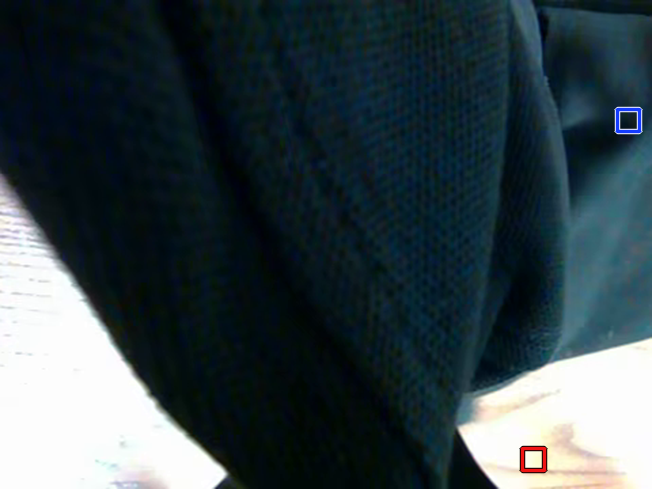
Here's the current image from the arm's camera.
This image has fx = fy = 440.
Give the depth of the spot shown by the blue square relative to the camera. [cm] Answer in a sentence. Its depth is about 20.2 centimetres.
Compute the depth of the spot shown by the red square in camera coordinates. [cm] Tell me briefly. Around 29.9 centimetres.
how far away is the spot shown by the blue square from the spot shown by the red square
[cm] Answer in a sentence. They're about 23.6 centimetres apart.
